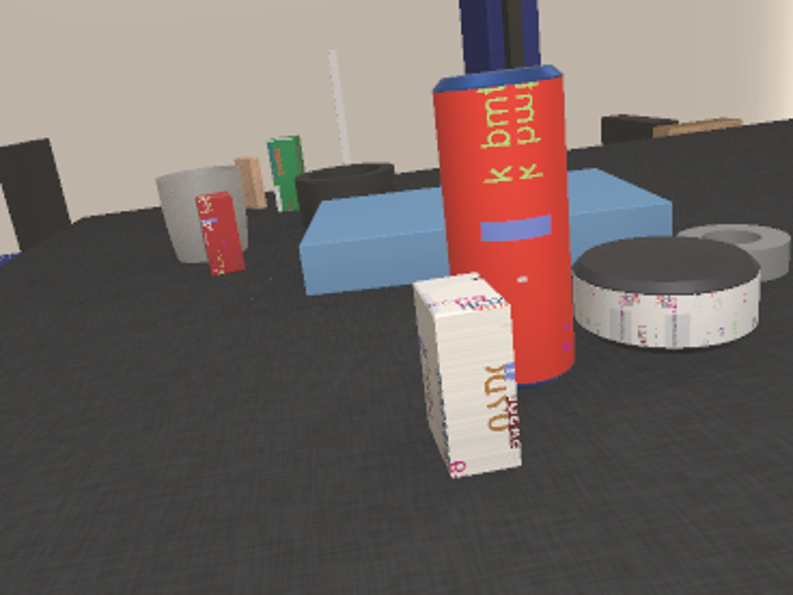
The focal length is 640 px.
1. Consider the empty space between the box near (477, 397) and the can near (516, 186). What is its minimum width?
about 0.7 inches
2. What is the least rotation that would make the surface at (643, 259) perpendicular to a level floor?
about 90 degrees
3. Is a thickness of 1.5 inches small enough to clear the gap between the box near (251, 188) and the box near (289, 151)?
no
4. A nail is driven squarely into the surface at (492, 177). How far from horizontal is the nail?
about 0 degrees
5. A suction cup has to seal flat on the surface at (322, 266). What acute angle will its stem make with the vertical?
about 90 degrees
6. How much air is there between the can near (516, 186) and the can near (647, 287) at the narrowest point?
about 0.7 inches
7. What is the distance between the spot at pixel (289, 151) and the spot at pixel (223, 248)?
about 9.5 inches
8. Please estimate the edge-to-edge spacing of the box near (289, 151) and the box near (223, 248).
about 8.3 inches
